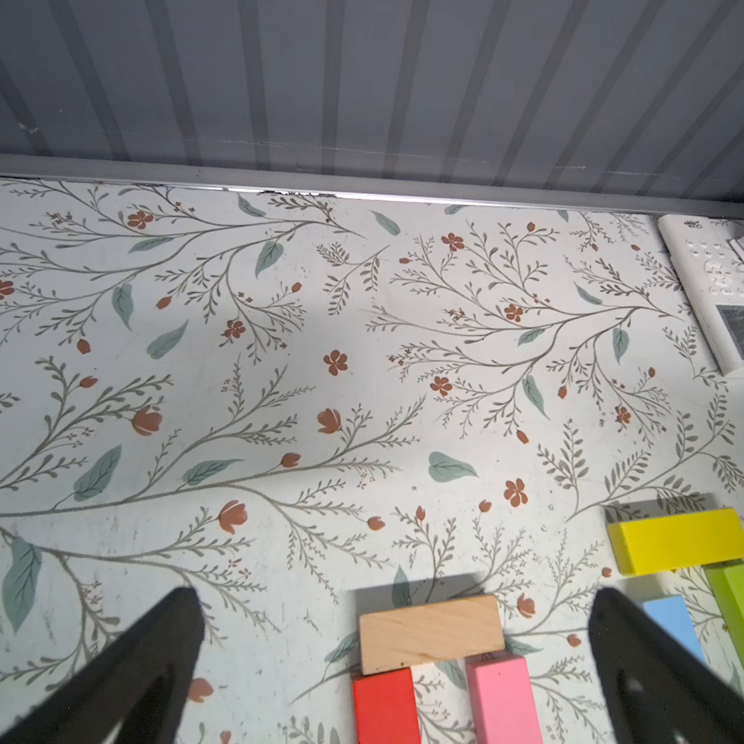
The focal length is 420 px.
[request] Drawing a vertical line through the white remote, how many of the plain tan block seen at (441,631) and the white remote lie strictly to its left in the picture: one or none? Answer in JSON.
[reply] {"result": "one"}
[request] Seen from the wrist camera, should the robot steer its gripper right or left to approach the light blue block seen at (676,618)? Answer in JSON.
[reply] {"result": "right"}
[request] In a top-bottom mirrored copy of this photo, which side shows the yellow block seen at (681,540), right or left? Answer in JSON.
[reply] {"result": "right"}
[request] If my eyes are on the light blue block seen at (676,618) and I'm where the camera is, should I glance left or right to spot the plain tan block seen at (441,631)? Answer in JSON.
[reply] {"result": "left"}
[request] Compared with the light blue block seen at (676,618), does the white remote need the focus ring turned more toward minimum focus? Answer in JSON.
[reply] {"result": "no"}
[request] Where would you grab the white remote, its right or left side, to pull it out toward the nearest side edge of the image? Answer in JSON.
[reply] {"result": "right"}
